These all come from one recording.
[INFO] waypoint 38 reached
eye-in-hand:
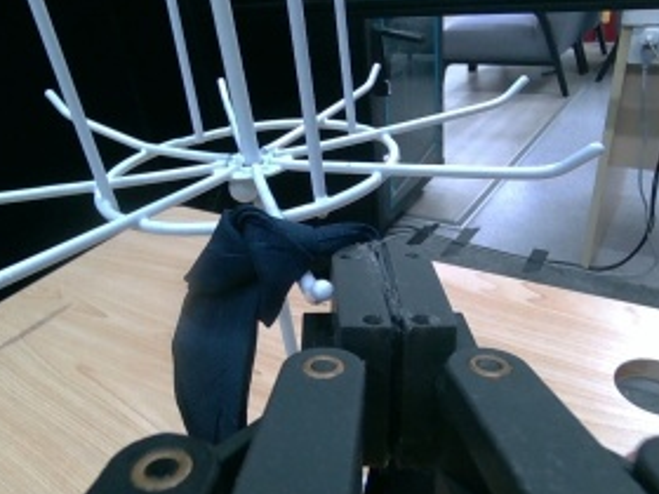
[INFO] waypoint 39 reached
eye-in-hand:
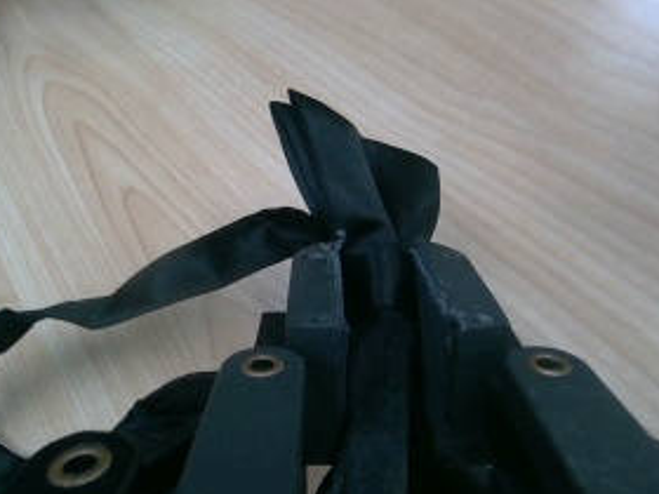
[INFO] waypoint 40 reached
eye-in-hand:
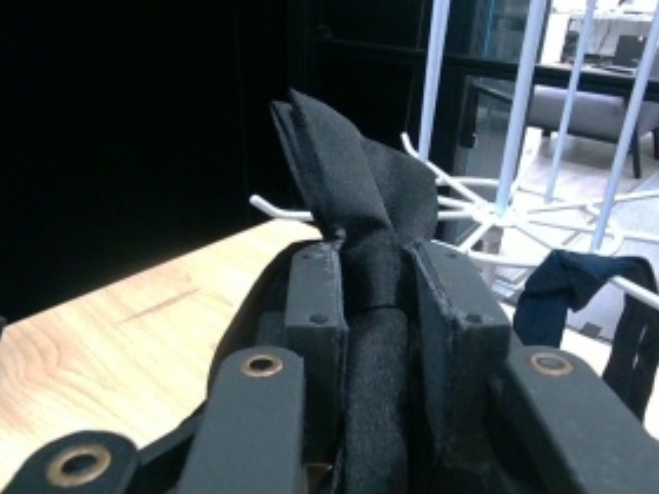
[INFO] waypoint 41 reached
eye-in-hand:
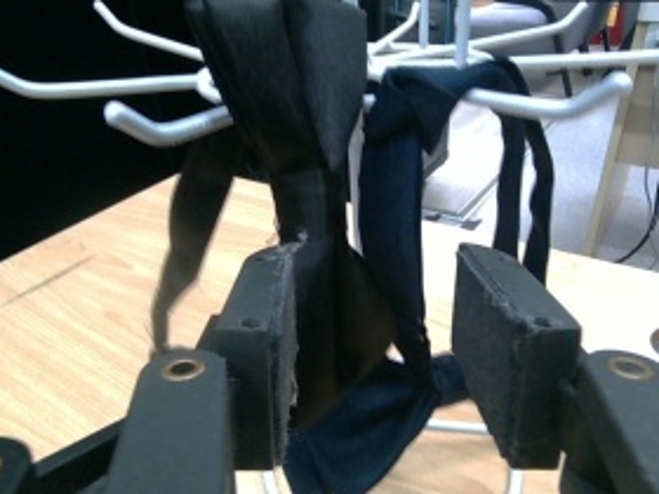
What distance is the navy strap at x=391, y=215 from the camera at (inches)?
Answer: 4.9 inches
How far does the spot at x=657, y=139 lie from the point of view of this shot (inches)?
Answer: 48.6 inches
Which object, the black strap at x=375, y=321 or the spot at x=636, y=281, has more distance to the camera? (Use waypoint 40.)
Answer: the spot at x=636, y=281
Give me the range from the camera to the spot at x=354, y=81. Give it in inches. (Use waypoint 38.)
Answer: 54.4 inches
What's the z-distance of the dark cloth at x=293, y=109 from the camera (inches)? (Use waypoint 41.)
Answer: 3.6 inches
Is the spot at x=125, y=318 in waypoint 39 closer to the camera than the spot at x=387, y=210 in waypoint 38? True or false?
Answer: true
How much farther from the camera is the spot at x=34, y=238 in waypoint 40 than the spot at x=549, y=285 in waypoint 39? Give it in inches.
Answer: 37.7 inches
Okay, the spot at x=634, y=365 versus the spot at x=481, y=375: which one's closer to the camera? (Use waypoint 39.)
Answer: the spot at x=481, y=375
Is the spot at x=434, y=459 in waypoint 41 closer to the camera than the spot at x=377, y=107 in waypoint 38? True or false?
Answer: true
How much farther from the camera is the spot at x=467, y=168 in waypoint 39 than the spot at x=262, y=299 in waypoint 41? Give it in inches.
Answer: 3.8 inches
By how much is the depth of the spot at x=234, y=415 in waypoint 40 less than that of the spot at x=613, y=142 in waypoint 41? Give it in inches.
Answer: 49.2 inches
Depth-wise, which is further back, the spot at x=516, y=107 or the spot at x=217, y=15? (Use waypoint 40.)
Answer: the spot at x=217, y=15
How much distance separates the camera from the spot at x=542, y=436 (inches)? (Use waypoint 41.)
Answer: 3.0 inches
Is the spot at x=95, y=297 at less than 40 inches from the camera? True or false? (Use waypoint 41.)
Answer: true
